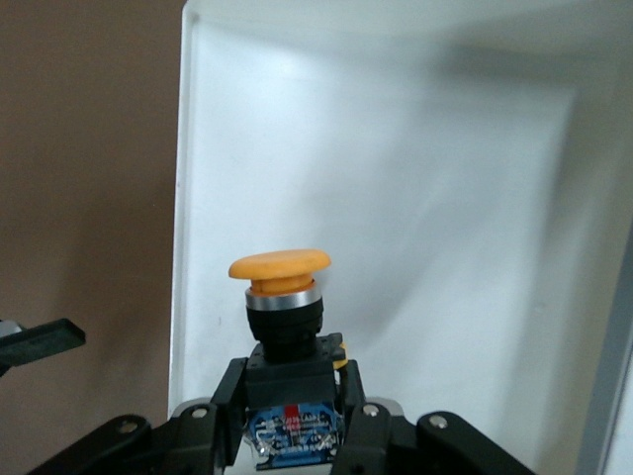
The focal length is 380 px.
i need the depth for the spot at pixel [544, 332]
It's about 0.233 m away.
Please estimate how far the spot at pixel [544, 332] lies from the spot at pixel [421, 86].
I get 0.165 m.
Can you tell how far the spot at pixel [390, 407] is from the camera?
0.130 m.
